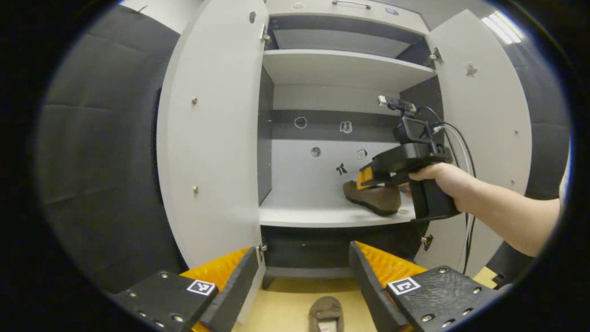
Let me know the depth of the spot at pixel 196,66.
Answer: Around 14.3 cm.
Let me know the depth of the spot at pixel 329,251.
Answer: Around 51.8 cm.
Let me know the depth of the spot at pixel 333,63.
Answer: Around 40.3 cm.
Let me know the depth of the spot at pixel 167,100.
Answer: Around 11.9 cm.
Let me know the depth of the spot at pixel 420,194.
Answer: Around 25.8 cm.
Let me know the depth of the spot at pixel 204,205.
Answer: Around 19.1 cm.
